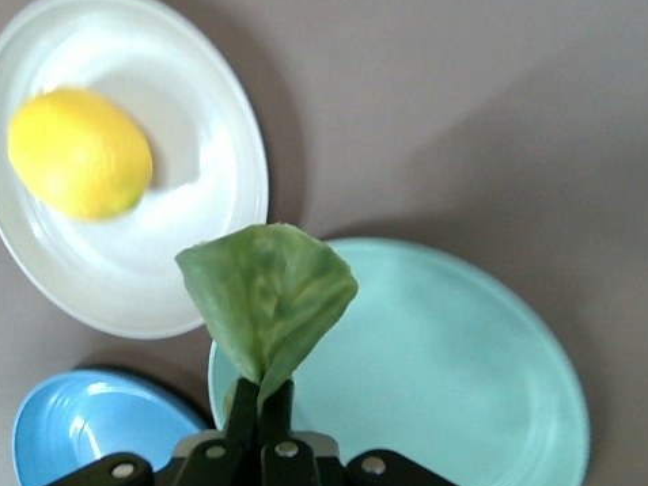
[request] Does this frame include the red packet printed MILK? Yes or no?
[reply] no
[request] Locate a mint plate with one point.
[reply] (459, 375)
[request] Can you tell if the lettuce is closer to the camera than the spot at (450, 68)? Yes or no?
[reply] yes
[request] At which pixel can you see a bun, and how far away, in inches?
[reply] no bun in view
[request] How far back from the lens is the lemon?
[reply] 9.8in
